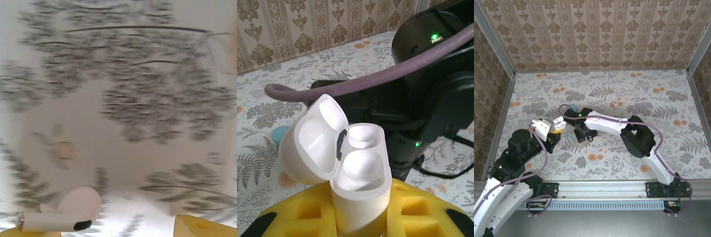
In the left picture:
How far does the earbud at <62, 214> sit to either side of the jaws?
left: 20 mm
